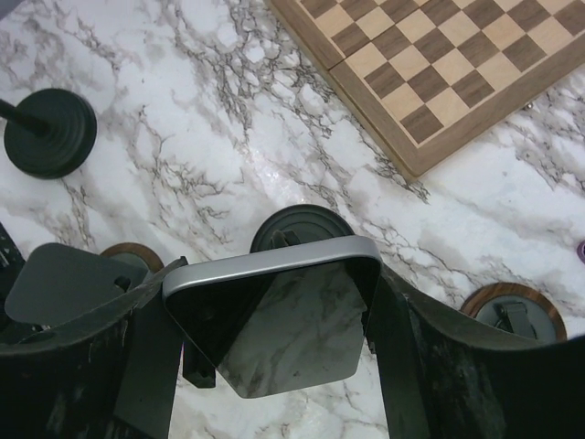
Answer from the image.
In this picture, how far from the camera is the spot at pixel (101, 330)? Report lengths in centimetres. 8.0 centimetres
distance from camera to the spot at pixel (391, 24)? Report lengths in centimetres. 37.2 centimetres
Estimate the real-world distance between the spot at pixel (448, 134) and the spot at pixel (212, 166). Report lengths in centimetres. 24.7 centimetres
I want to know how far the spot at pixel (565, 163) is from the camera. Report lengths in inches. 13.8 inches
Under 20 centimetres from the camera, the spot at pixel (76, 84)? no
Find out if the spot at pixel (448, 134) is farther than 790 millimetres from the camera no
